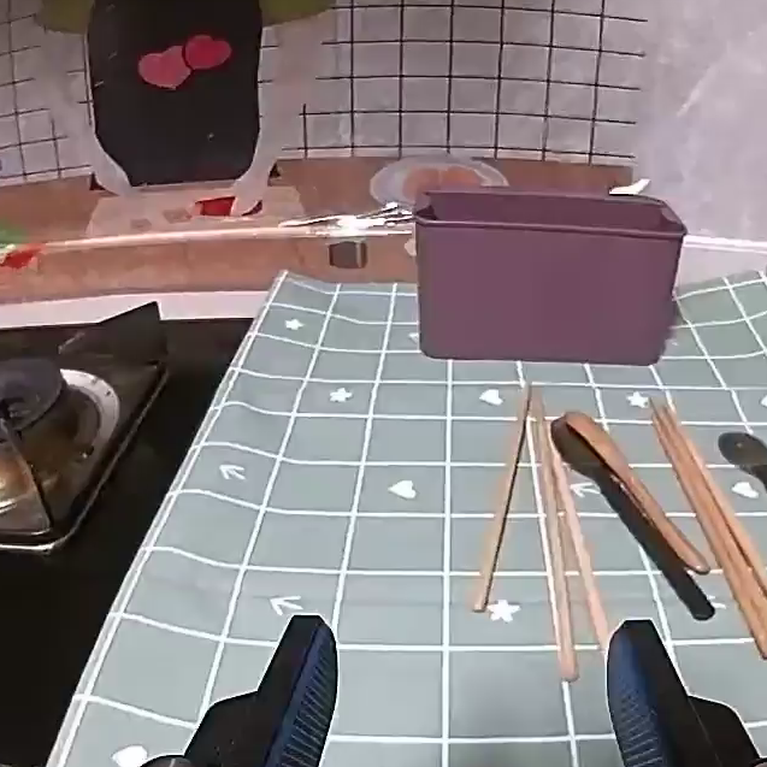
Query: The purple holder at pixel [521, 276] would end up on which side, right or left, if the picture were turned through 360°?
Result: Right.
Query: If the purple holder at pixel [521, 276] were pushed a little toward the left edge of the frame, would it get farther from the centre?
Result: No.
